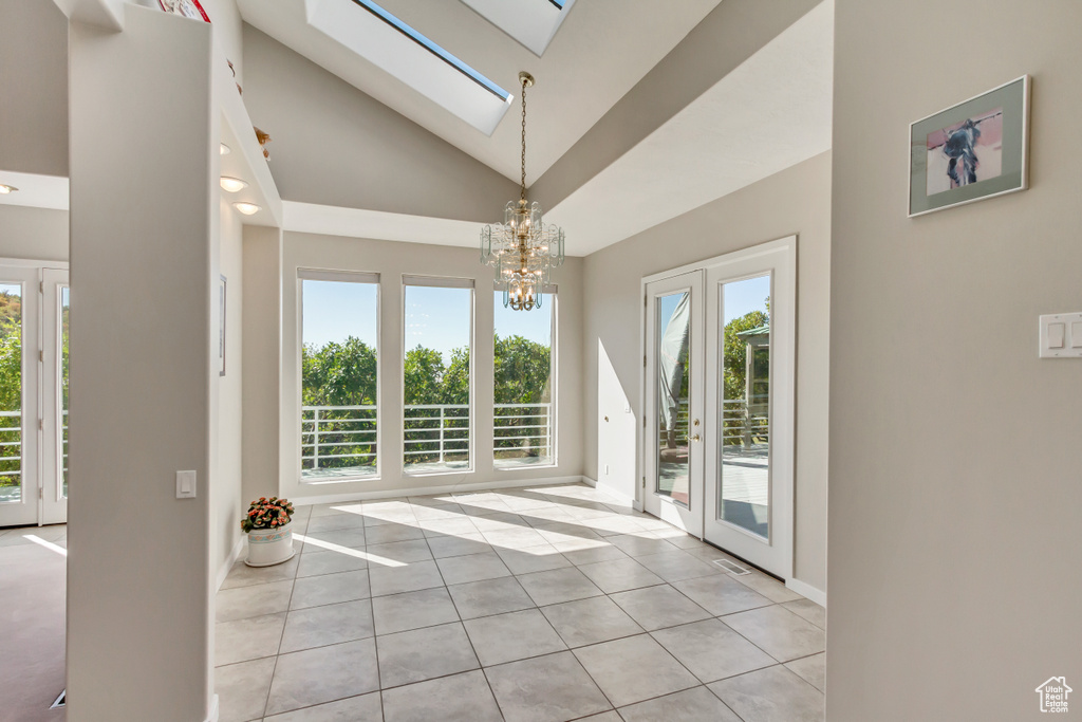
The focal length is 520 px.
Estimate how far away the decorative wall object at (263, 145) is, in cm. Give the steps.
Endpoints: (255, 126), (268, 159)
True size ≈ 23.2 cm
Size in pixels = √((268 - 255)² + (159 - 126)²) = 35 px
Distance from the camera = focal length · true size / size in pixels = 520 · 23.2 / 35 = 344.7 cm
